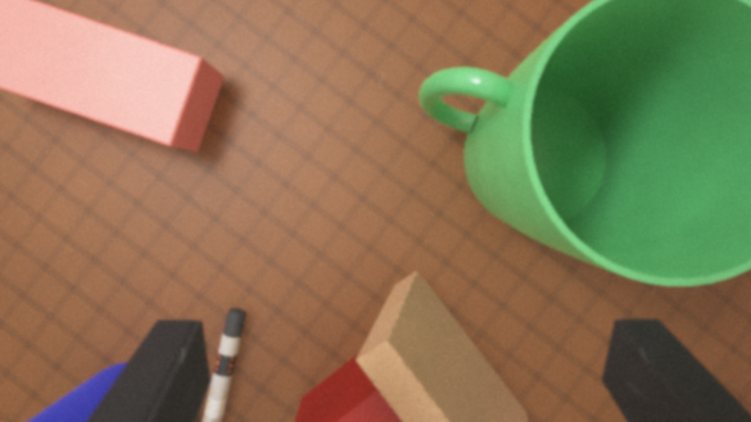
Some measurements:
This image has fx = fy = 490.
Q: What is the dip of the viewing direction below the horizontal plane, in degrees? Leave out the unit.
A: 87
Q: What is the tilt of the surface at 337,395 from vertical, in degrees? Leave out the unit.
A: 0
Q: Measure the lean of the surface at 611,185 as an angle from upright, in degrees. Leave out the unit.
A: 6
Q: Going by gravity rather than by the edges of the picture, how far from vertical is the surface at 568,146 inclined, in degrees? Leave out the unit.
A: 90
